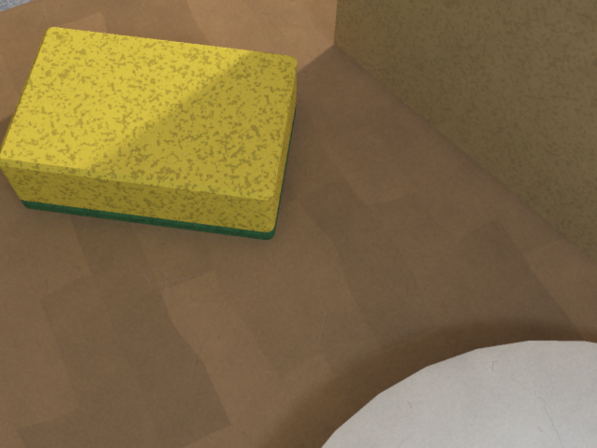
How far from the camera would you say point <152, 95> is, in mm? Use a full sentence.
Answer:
The range from the camera to point <152, 95> is 294 mm.
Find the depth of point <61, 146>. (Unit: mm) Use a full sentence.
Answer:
The distance between the camera and point <61, 146> comes out to 283 mm.
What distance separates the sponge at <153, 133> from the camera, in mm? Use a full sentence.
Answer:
From the viewpoint of this photo, the sponge at <153, 133> is 286 mm away.
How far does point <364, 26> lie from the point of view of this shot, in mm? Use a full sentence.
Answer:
Point <364, 26> sits 325 mm from the camera.
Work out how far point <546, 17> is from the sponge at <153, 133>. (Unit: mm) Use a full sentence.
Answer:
The distance from point <546, 17> to the sponge at <153, 133> is 145 mm.
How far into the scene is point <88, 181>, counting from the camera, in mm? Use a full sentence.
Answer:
In camera coordinates, point <88, 181> has a depth of 282 mm.
